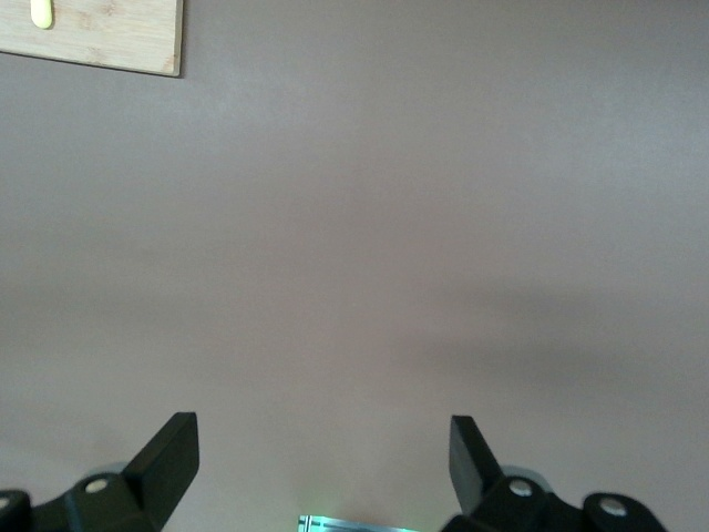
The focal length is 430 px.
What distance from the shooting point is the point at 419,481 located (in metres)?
0.65

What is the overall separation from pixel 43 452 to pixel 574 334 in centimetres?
82.0

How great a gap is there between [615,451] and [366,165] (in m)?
0.54

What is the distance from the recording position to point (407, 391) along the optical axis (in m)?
0.61

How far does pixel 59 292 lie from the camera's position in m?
0.61

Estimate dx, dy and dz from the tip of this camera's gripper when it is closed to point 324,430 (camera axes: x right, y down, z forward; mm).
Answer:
(-38, 181, 470)

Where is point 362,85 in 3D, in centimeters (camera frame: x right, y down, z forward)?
(0.7, -22.4, 52.7)

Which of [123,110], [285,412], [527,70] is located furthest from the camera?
[285,412]

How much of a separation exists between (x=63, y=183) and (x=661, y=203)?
0.78 m

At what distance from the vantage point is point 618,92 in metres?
0.51

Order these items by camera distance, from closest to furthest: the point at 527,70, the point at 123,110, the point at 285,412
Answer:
the point at 527,70
the point at 123,110
the point at 285,412

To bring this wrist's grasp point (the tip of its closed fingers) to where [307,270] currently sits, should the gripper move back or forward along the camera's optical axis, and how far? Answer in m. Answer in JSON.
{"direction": "forward", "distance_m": 0.418}

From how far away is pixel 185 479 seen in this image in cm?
13.9

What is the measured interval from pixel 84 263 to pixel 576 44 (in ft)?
2.29

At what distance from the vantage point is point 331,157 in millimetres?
548

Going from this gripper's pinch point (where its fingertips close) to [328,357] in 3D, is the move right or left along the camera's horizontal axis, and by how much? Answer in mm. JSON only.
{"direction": "left", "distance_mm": 30}

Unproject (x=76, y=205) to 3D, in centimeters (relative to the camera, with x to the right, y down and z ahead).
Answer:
(-38.2, -8.5, 57.9)

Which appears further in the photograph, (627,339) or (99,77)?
(627,339)

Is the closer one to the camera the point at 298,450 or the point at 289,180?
the point at 289,180

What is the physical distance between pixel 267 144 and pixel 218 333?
270 millimetres

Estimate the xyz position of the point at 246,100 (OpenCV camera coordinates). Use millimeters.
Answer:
(-140, -211, 538)

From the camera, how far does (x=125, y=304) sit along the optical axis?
607 mm

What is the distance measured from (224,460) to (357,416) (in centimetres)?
22.1

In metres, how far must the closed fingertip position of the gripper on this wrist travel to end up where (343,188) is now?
0.42

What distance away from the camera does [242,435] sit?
64.3 centimetres

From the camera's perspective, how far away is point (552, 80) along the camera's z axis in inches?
20.24

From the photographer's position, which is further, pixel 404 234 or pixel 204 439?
pixel 204 439
